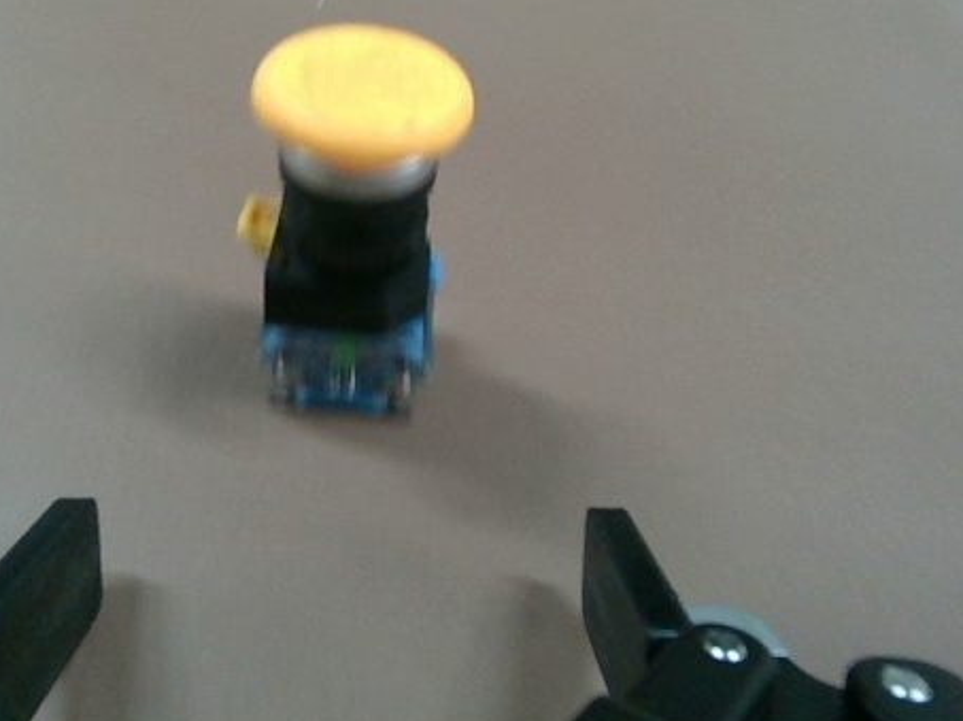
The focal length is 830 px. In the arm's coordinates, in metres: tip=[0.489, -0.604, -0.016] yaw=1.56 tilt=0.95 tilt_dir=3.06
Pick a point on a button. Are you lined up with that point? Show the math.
Button: at (347, 239)
Spot straight below the gripper: (343, 559)
Offset right in the picture: about -0.003 m
Offset up in the picture: about 0.029 m
Picture right, in the arm's axes = (cos(yaw), sin(yaw)) = (cos(1.56), sin(1.56)) = (0.011, 1.000)
Picture up, in the arm's axes = (-sin(yaw), cos(yaw)) = (-1.000, 0.011)
Move = offset right * picture right + offset up * picture up = -0.003 * (0.011, 1.000) + 0.029 * (-1.000, 0.011) = (-0.029, -0.003) m
Target = tip + move = (0.489, -0.604) + (-0.029, -0.003) = (0.460, -0.607) m
Length of the move = sqrt((-0.029)^2 + (-0.003)^2) = 0.029 m
Lined up (within 0.02 m)? 0.029 >= 0.02, so no
